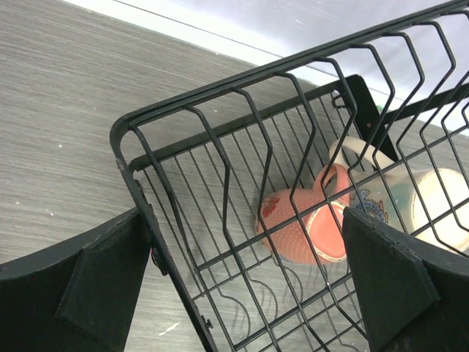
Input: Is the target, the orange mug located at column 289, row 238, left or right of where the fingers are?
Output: right
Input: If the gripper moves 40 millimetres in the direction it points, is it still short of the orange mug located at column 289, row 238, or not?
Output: yes
